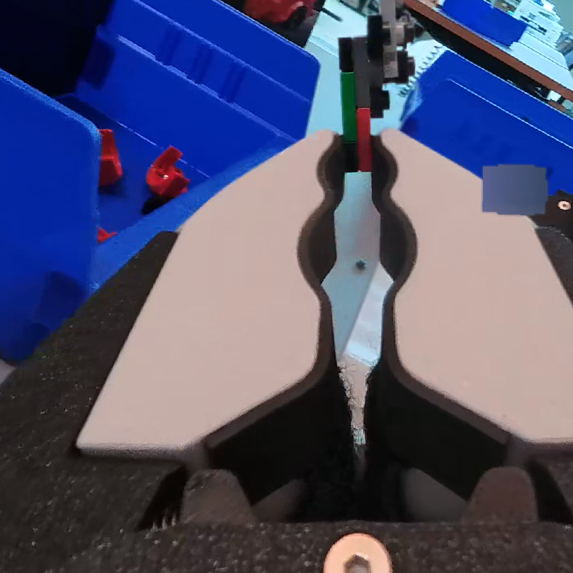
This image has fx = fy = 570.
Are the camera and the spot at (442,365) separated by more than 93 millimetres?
No.
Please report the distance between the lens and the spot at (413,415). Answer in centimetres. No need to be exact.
About 7 centimetres.
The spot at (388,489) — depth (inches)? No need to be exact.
About 9 inches.
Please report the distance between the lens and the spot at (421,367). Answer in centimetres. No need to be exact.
About 7 centimetres.
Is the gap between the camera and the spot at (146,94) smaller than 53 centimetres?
Yes.
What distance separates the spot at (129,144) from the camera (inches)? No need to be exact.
About 14 inches.
